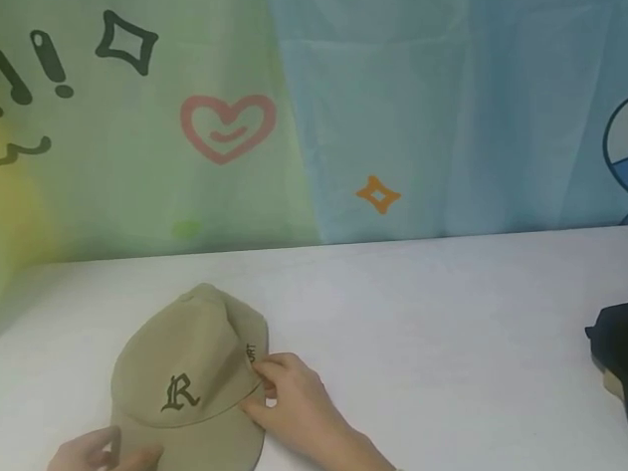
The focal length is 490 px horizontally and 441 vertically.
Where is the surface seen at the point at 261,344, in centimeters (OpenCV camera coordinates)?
(-6.5, 15.2, 61.1)

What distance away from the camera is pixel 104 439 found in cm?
50.2

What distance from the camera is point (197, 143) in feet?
2.14

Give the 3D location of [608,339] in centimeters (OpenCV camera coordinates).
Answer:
(34.4, 13.5, 54.9)

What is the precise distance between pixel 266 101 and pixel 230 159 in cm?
10.2

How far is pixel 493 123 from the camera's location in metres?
0.59

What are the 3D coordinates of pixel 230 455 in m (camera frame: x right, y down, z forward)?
(-0.086, 0.253, 0.497)

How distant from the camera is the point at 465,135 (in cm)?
59.8

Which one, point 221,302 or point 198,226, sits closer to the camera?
point 221,302

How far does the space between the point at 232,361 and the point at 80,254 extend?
1.153 feet

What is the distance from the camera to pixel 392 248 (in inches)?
28.91

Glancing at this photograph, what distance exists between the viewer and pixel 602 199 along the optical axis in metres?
0.71

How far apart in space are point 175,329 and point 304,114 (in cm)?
31.9

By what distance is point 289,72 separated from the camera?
575 mm

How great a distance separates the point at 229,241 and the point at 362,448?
432 millimetres

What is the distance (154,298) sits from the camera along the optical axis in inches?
27.96

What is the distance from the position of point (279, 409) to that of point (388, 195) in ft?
1.14

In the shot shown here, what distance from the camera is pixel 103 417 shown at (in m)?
0.61

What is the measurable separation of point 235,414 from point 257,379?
5.6 centimetres
